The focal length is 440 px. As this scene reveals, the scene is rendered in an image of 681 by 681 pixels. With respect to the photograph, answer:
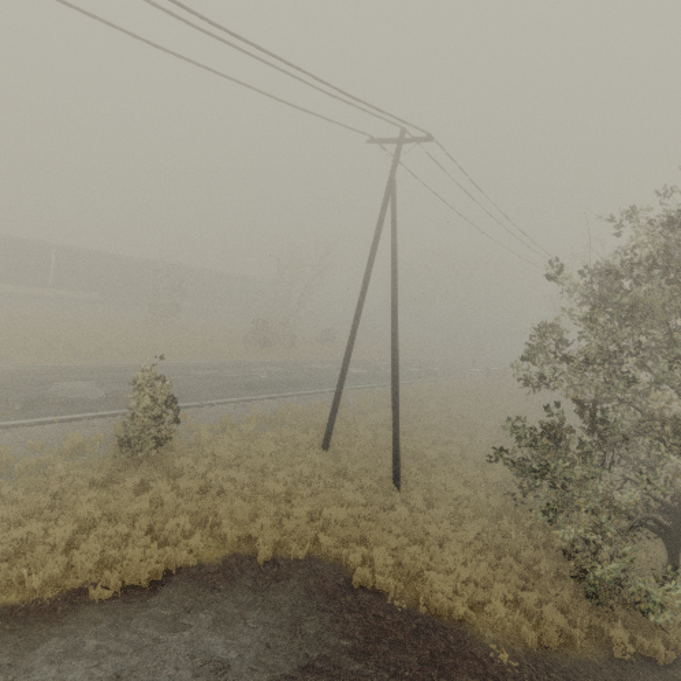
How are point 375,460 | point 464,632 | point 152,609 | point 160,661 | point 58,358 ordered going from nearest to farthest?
point 160,661, point 152,609, point 464,632, point 375,460, point 58,358

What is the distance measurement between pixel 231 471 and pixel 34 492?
514 cm

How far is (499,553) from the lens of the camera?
12.4m

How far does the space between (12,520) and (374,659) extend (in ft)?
28.0

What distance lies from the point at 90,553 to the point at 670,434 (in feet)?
40.5

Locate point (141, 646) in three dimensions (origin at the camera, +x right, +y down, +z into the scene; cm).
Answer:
(-352, 541, 776)

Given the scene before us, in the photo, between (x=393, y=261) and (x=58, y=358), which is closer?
(x=393, y=261)

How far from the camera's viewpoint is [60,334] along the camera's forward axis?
92.0 feet

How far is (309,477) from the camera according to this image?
14.6 metres

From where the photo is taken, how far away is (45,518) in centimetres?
1035

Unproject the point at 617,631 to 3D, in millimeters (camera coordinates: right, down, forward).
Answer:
(6008, 6307, 9547)

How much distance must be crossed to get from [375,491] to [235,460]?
4879 mm

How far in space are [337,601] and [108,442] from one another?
9.52 m

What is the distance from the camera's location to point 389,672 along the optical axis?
321 inches

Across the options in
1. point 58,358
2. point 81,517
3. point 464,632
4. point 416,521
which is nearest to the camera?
point 464,632

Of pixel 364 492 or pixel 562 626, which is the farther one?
pixel 364 492

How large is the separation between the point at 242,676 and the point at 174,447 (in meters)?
8.50

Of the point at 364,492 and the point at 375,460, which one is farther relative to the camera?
the point at 375,460
